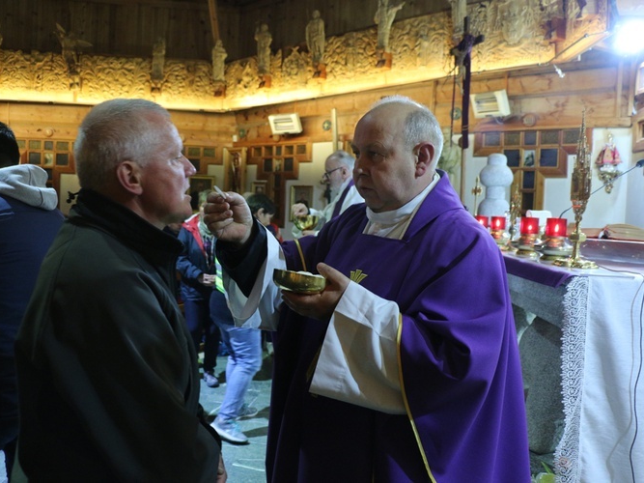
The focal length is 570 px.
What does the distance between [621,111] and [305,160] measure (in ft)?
17.0

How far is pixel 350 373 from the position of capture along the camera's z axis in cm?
175

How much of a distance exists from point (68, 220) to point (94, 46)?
11.3 meters

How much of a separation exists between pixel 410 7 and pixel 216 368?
6.59 metres

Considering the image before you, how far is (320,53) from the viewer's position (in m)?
9.76

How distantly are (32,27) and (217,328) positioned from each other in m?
9.13

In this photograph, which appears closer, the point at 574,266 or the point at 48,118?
the point at 574,266

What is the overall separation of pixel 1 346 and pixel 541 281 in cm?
238

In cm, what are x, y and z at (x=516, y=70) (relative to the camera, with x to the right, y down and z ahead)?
(264, -233, 774)

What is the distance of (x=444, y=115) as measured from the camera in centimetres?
837

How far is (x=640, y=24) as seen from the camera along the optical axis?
222 inches

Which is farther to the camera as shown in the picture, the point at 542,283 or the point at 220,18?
the point at 220,18

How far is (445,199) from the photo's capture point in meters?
2.07

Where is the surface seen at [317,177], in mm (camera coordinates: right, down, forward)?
(-88, -1157, 10196)

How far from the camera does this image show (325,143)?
999cm

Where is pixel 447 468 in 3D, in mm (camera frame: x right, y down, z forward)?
(382, 692, 1730)

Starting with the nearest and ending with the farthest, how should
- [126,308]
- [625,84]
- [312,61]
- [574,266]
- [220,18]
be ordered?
[126,308]
[574,266]
[625,84]
[312,61]
[220,18]

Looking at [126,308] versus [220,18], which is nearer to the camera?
[126,308]

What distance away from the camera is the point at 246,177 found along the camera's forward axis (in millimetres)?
11308

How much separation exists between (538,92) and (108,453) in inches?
301

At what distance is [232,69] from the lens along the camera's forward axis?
11.2 metres

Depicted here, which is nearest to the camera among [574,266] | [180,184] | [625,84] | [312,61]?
[180,184]

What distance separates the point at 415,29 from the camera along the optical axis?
8.69m
